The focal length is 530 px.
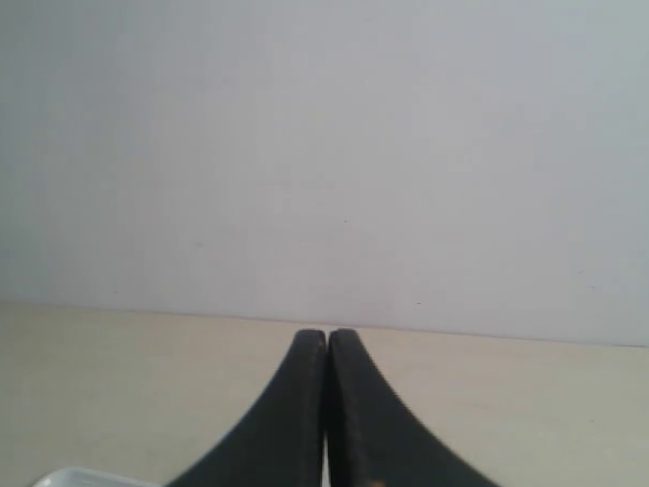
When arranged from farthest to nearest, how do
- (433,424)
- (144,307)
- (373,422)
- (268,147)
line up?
1. (144,307)
2. (268,147)
3. (433,424)
4. (373,422)

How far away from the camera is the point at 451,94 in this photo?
55.6 centimetres

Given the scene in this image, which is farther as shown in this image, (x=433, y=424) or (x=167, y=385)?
(x=167, y=385)

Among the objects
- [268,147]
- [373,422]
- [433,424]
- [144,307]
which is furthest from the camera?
[144,307]

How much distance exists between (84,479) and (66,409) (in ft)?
0.415

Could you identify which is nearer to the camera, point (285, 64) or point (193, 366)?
point (285, 64)

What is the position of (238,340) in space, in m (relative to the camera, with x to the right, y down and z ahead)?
(-0.117, 0.131, 0.732)

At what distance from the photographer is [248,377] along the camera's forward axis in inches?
26.02

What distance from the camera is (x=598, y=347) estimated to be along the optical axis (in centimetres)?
64.1

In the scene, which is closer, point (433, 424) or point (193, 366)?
point (433, 424)

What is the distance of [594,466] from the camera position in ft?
1.622

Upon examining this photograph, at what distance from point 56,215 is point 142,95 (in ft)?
0.845

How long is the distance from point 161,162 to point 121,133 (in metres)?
0.064

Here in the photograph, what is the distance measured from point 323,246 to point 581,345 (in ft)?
1.088

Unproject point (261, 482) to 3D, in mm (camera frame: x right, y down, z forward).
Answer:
(-7, 28, 65)

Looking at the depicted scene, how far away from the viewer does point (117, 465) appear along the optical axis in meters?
0.555

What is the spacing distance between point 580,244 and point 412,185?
194mm

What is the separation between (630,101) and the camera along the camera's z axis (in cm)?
51.2

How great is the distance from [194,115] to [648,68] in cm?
48.8

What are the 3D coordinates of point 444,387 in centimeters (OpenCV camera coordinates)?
(13.3, 16.1, 60.6)

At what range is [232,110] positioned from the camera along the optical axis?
634 millimetres

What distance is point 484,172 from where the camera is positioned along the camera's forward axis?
585 millimetres

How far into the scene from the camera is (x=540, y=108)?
1.767 ft
